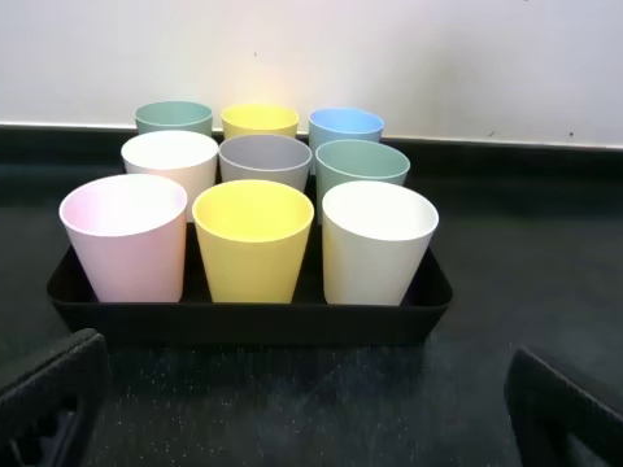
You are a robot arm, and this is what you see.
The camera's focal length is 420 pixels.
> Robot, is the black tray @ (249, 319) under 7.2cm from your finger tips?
no
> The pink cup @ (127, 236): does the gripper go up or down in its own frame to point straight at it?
down
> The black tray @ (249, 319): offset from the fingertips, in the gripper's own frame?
left 3.2cm, then down 9.2cm, then forward 14.2cm
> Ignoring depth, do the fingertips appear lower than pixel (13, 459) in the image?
no
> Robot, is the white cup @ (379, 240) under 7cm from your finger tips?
no
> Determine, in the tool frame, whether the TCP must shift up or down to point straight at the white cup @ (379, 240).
down
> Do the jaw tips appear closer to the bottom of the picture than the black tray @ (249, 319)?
yes
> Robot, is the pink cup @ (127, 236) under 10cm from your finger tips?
no
